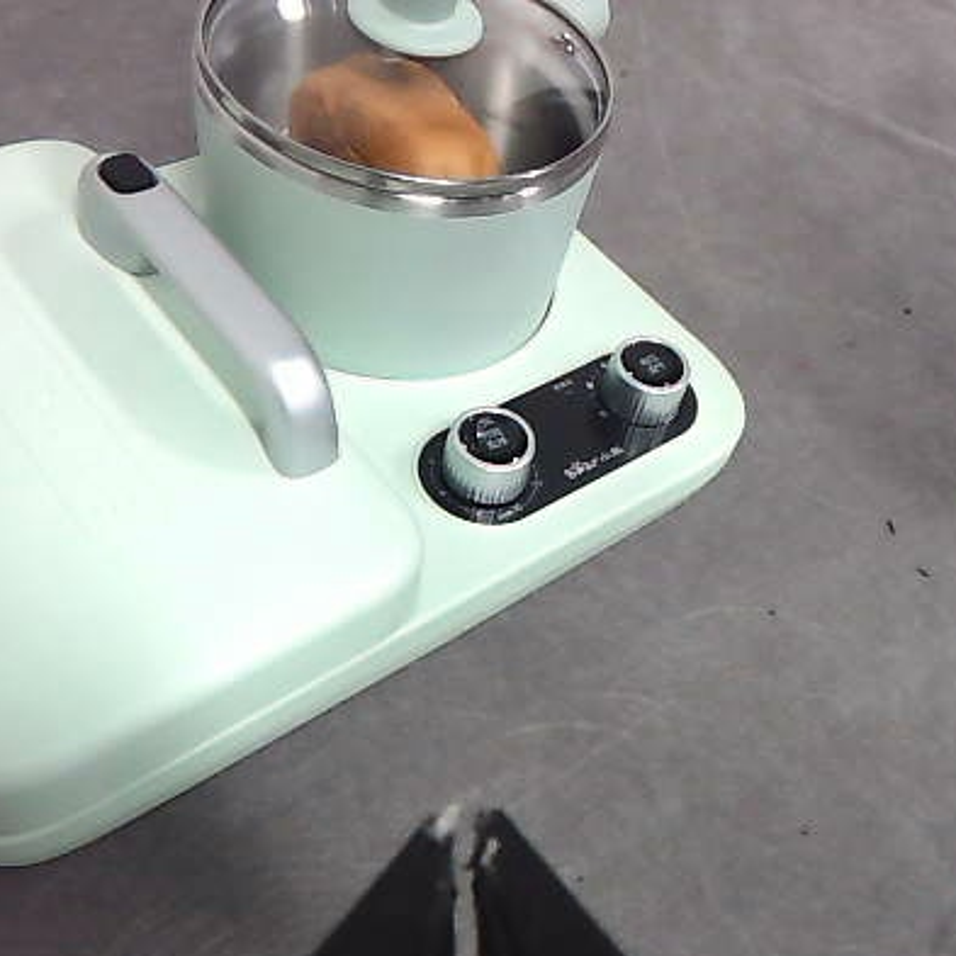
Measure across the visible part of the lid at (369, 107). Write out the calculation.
True span ~ 14.8 cm
Edge pixels: (210, 107), (609, 107)
Span in the image = 609 - 210 = 399 px
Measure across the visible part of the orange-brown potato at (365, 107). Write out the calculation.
True span ~ 7.5 cm
Edge pixels: (295, 94), (486, 132)
Span in the image = sqrt((486 - 295)**2 + (132 - 94)**2) = 195 px
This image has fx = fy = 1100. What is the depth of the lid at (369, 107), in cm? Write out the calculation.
Depth = focal length * true span / span in the image = 1100 * 14.8 / 399 = 40.8 cm
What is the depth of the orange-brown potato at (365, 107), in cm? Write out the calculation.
Depth = focal length * true span / span in the image = 1100 * 7.5 / 195 = 42.3 cm
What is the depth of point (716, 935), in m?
0.397
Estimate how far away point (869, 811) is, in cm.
43.6
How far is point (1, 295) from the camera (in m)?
0.391
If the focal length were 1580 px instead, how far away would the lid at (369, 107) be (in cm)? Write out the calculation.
Depth = focal length * true span / span in the image = 1580 * 14.8 / 399 = 58.6 cm
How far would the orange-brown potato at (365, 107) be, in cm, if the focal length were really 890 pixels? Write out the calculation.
Depth = focal length * true span / span in the image = 890 * 7.5 / 195 = 34.2 cm
